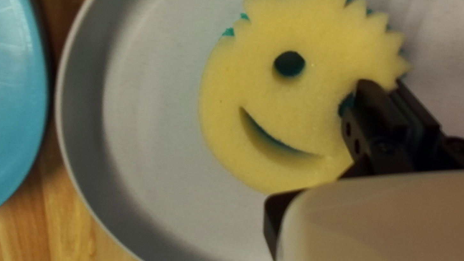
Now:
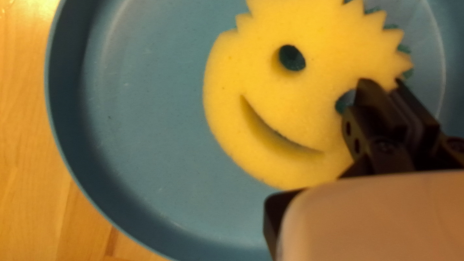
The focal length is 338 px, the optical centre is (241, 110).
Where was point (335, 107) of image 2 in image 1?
moved
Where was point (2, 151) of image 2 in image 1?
out of view
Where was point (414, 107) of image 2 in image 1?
on the gripper
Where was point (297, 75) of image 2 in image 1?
moved
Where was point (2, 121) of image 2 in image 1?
out of view
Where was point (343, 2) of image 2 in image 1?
moved
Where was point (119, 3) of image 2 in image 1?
out of view
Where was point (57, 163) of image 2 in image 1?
out of view
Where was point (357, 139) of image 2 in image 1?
on the gripper
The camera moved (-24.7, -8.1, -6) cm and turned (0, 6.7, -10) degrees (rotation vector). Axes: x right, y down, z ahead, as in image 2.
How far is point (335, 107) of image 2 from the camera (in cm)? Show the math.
Same point in image 1: it moved, so can't triangulate
Depth by eye ≈ 15.5 cm
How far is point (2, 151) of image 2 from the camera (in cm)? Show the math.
Same point in image 1: out of view, so can't triangulate
Depth by eye ≈ 22.6 cm
